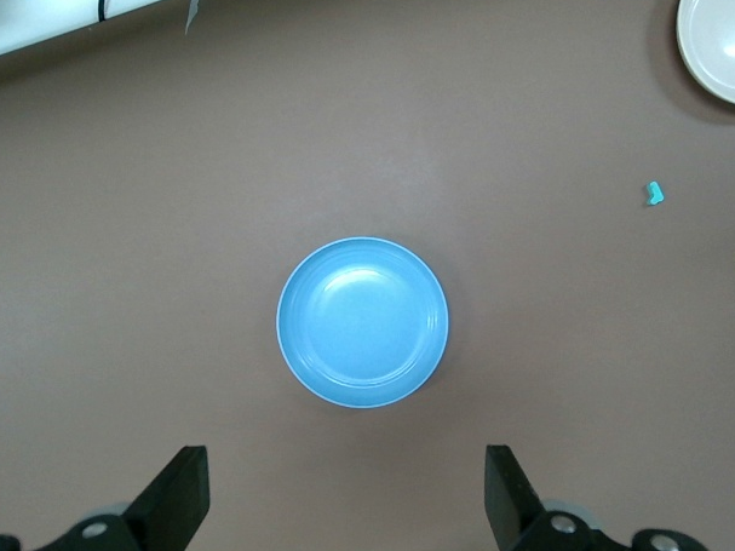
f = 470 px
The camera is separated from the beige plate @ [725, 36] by 54 cm.
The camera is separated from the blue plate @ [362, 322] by 56 cm.
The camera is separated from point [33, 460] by 58 cm.
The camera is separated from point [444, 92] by 56 cm.
